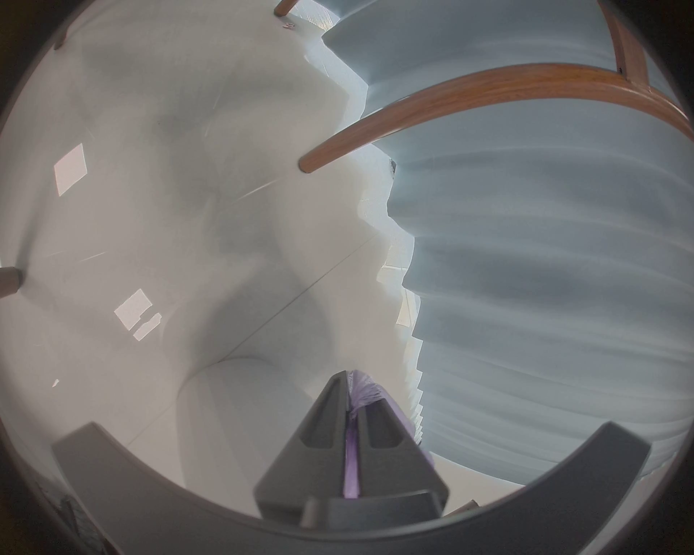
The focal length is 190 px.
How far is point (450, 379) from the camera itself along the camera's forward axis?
0.573 metres

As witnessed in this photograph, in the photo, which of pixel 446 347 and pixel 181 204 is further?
pixel 446 347

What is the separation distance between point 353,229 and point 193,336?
30.7cm

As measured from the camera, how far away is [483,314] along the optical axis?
0.415 meters

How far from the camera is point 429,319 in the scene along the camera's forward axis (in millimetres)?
535

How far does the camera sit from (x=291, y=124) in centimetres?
22.6

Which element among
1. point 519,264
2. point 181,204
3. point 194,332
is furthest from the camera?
point 519,264

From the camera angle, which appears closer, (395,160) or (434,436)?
(395,160)

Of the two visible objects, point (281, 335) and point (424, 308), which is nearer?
point (281, 335)

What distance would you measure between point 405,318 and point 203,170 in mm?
592

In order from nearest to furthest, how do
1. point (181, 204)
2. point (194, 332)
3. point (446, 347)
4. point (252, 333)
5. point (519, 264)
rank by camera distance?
point (181, 204), point (194, 332), point (252, 333), point (519, 264), point (446, 347)

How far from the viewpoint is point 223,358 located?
0.209 metres

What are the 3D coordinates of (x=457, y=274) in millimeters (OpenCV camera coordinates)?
(241, -8, 374)

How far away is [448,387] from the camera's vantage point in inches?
24.78

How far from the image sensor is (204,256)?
0.182 metres

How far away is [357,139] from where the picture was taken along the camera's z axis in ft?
0.548

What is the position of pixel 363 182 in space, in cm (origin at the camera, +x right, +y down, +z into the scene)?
(3.3, -19.4, 35.4)

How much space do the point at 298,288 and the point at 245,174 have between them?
0.176 metres

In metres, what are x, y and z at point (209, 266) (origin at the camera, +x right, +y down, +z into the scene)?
(-0.160, -0.013, 0.188)

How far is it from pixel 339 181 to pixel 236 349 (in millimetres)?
315

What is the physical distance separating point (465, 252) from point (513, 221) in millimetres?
143

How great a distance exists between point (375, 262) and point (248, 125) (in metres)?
0.342

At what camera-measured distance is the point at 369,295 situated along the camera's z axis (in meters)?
0.418
